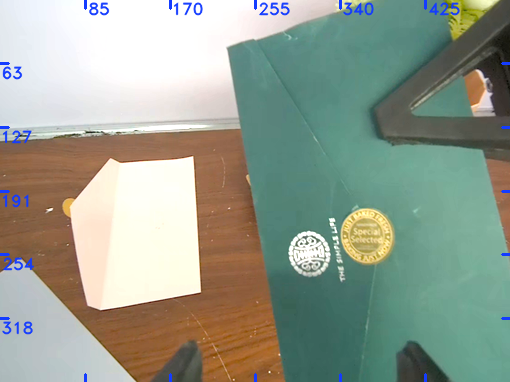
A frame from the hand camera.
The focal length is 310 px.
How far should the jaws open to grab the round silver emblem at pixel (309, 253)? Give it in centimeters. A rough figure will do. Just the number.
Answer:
2
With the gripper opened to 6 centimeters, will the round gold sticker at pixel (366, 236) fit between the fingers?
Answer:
Yes.
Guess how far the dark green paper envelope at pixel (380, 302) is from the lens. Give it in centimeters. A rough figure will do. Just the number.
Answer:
15
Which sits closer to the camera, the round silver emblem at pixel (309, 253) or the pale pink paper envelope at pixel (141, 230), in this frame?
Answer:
round silver emblem
